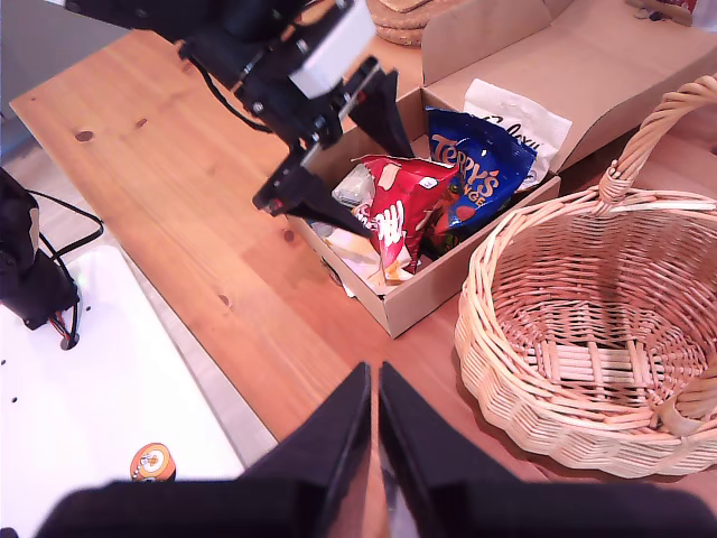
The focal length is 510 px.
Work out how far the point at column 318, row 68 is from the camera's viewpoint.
318 mm
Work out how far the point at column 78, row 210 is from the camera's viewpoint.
639 mm
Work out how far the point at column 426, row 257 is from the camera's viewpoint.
497 mm
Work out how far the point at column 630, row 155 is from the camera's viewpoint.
312 mm
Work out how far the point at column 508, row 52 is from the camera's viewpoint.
595 mm
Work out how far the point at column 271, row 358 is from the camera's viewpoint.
475 mm
